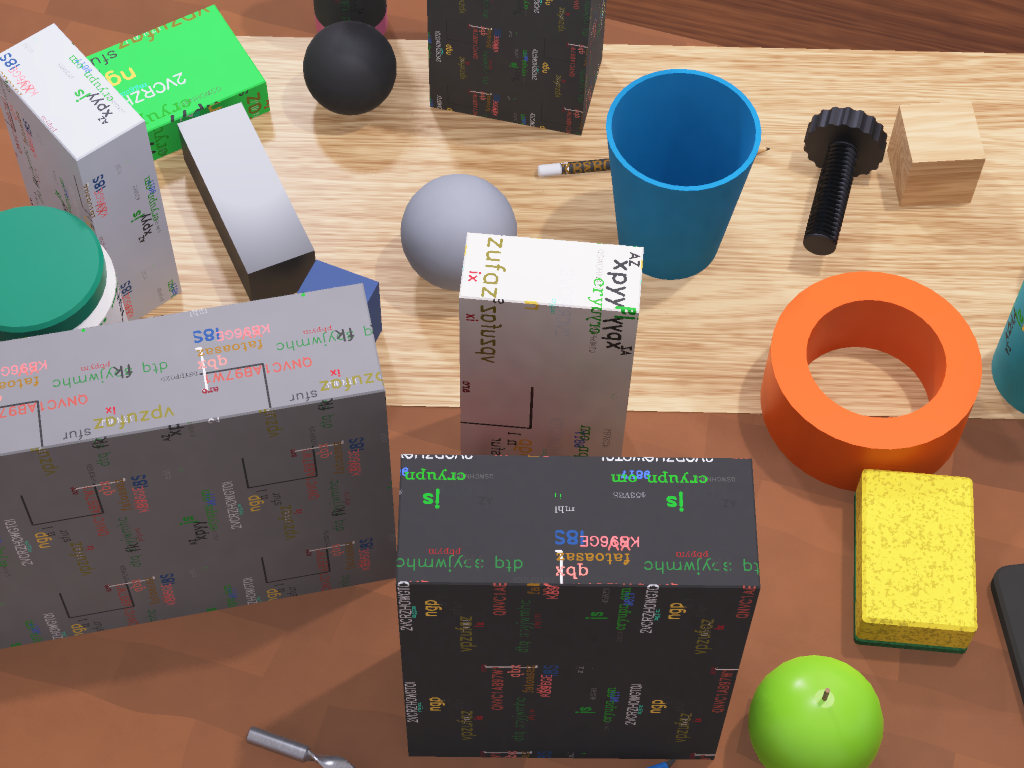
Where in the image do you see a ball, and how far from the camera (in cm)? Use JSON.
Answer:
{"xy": [449, 223], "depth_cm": 113.0}

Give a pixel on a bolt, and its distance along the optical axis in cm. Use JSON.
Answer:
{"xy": [839, 161], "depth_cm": 119.7}

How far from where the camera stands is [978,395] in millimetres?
1151

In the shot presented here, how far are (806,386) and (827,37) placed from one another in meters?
1.162

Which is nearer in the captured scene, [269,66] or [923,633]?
[923,633]

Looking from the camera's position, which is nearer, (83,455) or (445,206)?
(83,455)

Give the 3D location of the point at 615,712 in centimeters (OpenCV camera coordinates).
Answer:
(5.0, 15.8, 98.2)

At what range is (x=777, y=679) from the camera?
3.287 ft

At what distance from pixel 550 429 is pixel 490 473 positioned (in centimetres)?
18.5

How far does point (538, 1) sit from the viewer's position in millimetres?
1151

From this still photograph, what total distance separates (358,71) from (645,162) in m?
0.179

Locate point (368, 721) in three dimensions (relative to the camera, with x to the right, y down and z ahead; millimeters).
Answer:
(-73, 173, 1043)

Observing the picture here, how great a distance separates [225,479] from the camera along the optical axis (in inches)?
37.82

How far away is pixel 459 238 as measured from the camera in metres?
1.131

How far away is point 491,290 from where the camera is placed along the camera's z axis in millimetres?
978

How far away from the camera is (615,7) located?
2.199m

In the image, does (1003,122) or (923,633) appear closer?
(923,633)

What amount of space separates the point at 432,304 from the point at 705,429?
17.4 centimetres

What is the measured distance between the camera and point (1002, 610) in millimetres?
1070
